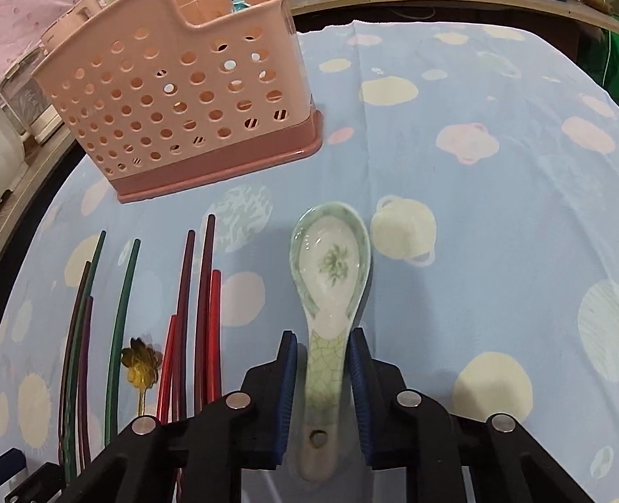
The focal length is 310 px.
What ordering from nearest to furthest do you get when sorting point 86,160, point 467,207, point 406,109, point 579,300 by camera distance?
1. point 579,300
2. point 467,207
3. point 406,109
4. point 86,160

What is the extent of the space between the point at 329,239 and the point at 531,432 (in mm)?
126

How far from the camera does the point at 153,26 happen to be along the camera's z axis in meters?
0.120

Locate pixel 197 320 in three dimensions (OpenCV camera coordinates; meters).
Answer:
(-0.058, 0.035, 0.152)

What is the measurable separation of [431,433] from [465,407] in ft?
0.165

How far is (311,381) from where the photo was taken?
0.115m

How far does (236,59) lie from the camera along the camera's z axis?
0.478ft

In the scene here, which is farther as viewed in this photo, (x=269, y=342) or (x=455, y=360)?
(x=269, y=342)

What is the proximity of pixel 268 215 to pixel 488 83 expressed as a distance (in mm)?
219

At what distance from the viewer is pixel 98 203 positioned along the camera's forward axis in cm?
25.8

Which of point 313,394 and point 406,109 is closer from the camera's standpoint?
point 313,394

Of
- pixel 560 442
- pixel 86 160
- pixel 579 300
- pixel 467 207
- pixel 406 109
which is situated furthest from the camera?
pixel 86 160

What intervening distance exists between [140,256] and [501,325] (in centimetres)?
21.8

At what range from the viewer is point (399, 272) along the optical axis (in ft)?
0.452

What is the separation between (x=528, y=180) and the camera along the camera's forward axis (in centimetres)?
14.5

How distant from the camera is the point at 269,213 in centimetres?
18.0

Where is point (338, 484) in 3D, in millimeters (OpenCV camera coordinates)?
(10, 89, 95)

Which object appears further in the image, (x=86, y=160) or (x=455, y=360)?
(x=86, y=160)

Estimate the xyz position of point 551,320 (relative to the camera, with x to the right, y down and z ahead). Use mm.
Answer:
(105, 29, 103)

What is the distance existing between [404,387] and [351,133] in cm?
17.2

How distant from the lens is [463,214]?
0.145m

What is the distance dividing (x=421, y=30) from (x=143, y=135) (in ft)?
1.151

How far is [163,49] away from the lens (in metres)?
0.134
